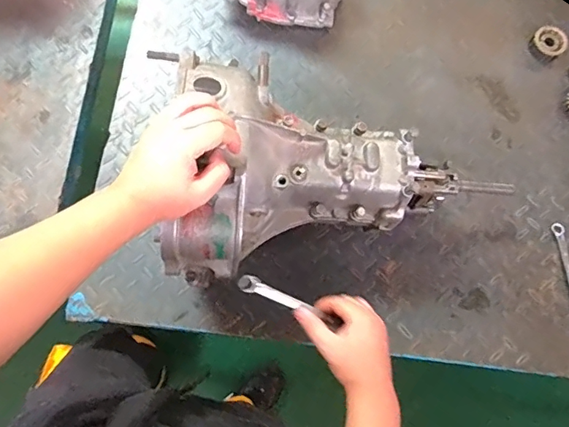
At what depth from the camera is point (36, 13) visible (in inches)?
34.15

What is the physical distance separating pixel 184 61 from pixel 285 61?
12.82 inches

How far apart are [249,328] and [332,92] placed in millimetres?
425

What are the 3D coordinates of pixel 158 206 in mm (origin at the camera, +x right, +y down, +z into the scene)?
(-115, -6, 431)

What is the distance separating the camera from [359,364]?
52.0 centimetres

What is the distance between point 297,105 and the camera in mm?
817

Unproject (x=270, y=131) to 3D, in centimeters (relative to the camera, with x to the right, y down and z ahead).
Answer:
(-1.7, -9.5, 55.0)

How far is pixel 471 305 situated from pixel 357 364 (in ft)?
0.975

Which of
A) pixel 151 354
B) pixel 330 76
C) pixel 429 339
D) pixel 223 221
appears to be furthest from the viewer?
pixel 151 354

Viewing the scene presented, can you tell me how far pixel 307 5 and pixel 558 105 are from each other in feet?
1.535

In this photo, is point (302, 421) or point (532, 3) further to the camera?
point (302, 421)

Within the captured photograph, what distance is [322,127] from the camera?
2.083ft

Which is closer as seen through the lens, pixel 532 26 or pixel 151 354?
pixel 532 26

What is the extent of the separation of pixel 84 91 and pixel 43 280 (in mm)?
557

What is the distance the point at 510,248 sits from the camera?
0.765m

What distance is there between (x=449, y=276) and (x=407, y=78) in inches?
13.81

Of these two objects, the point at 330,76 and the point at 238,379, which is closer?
the point at 330,76

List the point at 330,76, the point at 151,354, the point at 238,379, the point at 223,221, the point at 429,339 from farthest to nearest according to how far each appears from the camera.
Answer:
1. the point at 238,379
2. the point at 151,354
3. the point at 330,76
4. the point at 429,339
5. the point at 223,221

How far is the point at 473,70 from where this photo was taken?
0.829 m

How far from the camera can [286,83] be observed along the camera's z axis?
826 mm

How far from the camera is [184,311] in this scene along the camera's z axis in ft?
2.376

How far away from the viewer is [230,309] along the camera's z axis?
720 millimetres

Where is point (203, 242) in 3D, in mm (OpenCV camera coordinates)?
(-84, 30, 492)
